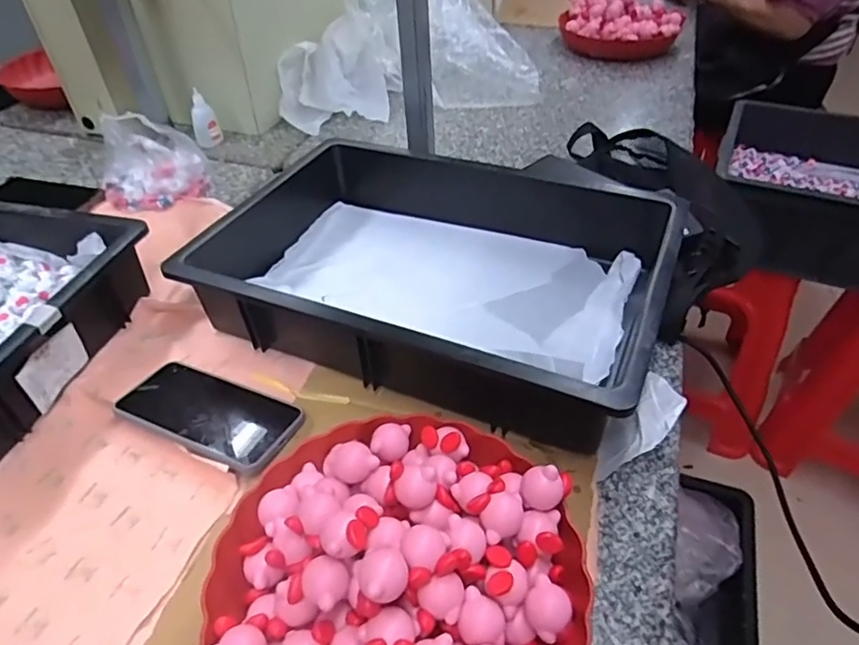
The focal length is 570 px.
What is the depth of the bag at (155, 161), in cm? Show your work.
Opposite edges: (102, 180), (209, 180)
Real size across the view ~ 15.6 cm
Apparent size = 209 - 102 = 107 px
Depth = focal length * real size / apparent size = 570 * 15.6 / 107 = 83.1 cm
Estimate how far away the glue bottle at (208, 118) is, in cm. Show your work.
Opposite edges: (193, 88), (212, 147)
Real size across the view ~ 10.0 cm
Apparent size = sqrt((212 - 193)**2 + (147 - 88)**2) = 62 px
Depth = focal length * real size / apparent size = 570 * 10.0 / 62 = 91.9 cm
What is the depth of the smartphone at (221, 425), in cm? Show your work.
Opposite edges: (140, 383), (283, 447)
Real size across the view ~ 14.4 cm
Apparent size = sqrt((283 - 140)**2 + (447 - 383)**2) = 157 px
Depth = focal length * real size / apparent size = 570 * 14.4 / 157 = 52.3 cm
